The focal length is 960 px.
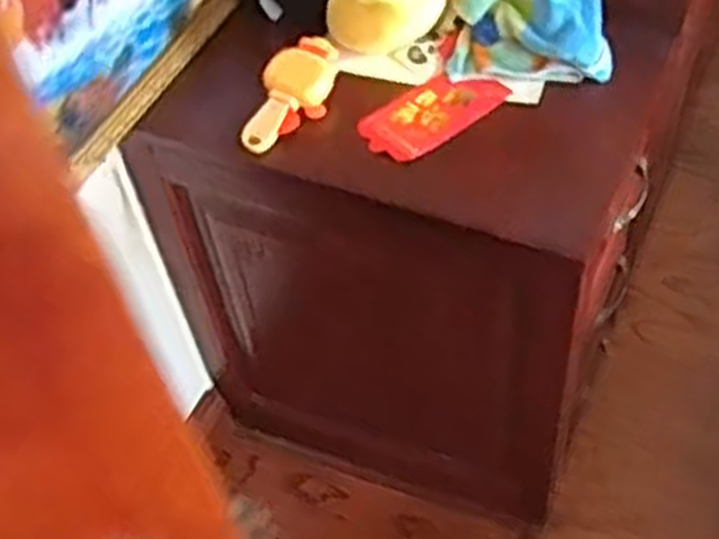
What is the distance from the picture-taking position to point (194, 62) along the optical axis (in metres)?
1.249

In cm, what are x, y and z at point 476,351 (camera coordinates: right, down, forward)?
(15.2, 10.6, 122.3)

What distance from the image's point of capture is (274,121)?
3.773 ft

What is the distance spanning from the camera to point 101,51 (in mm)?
1097

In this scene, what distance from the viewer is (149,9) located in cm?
115.6

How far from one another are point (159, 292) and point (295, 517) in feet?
1.675

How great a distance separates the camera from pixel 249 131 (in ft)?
3.745

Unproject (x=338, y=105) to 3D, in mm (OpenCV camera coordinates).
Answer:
(-19, -190, 1163)

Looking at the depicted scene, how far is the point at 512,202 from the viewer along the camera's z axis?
1.083m

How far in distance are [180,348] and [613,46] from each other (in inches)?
30.66

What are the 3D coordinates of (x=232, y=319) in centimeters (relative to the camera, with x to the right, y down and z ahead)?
(-18.7, 8.0, 151.1)

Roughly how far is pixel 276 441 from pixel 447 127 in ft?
2.514

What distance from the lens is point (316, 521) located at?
1659 mm

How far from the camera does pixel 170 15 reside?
119.4 cm

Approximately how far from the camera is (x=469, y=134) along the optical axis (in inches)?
44.47
